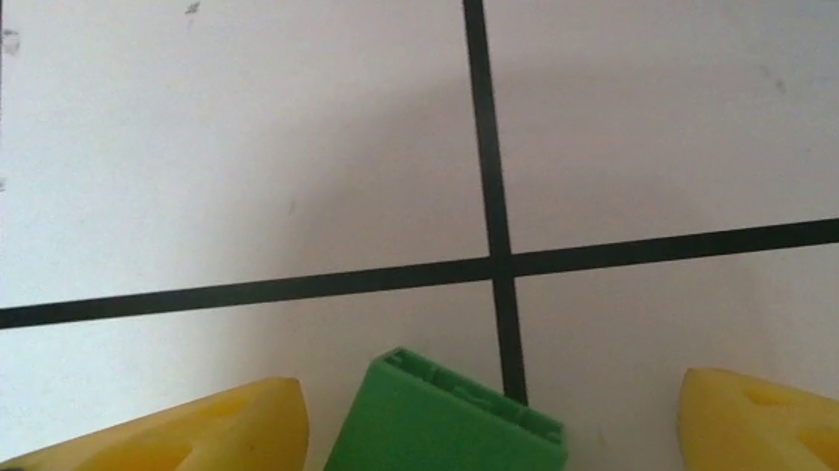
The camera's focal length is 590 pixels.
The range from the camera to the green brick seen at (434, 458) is 7.8 cm.
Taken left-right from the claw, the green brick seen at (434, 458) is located 0.8 cm left.
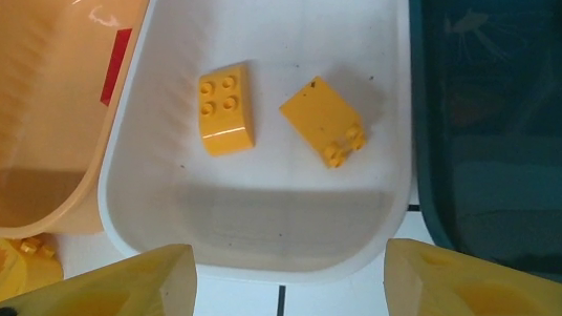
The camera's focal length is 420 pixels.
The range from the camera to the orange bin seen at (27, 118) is 35.0 cm.
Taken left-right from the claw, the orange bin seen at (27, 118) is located 21.7 cm left.
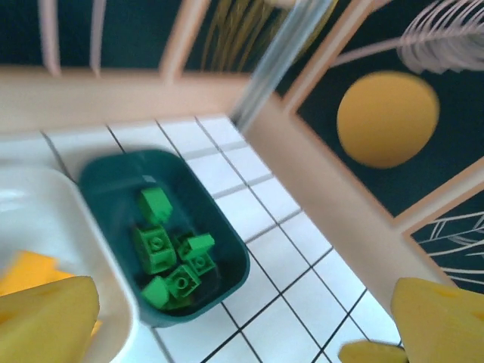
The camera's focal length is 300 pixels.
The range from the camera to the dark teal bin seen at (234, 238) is 42.4 cm.
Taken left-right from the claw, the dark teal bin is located 1.1 cm left.
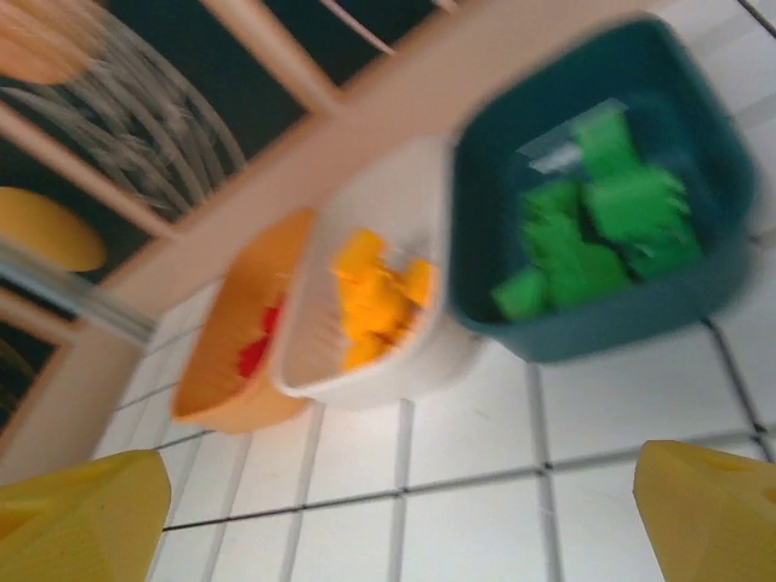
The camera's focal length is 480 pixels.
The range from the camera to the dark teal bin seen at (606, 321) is 23.5 cm.
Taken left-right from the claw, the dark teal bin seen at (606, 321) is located 10.5 cm right.
